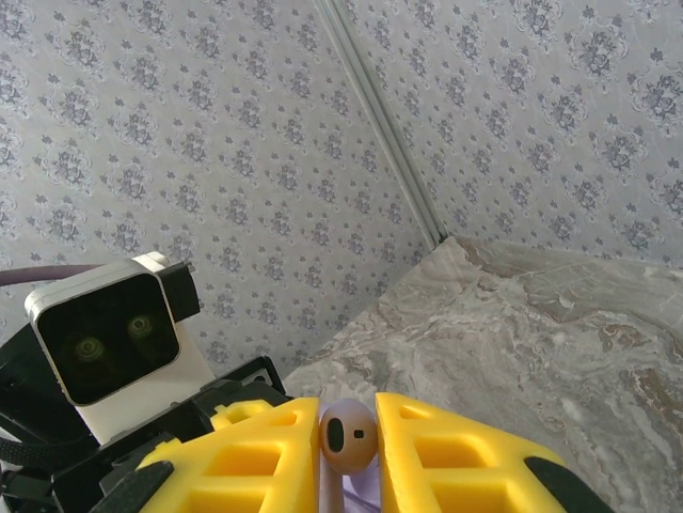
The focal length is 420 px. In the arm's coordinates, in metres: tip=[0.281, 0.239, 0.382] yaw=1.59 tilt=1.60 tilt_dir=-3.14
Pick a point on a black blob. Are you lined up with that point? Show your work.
Black blob: pixel (335, 428)
Where the gripper would land if lowered vertically: (347, 414)
Offset right in the picture ≈ 0.000 m
Offset up in the picture ≈ -0.007 m
Picture right, in the arm's axes = (cos(yaw), sin(yaw)) = (cos(1.59), sin(1.59)) = (-0.019, 1.000)
Picture up, in the arm's axes = (-sin(yaw), cos(yaw)) = (-1.000, -0.019)
Move = offset right × picture right + offset up × picture up = 0.000 × (-0.019, 1.000) + (-0.007) × (-1.000, -0.019) = (0.007, 0.000) m
Target = tip + move = (0.281, 0.239) + (0.007, 0.000) = (0.288, 0.239) m
Distance to move = √(0.007² + 0.000²) = 0.007 m
Lined up (within 0.02 m)? 0.007 < 0.02, so yes
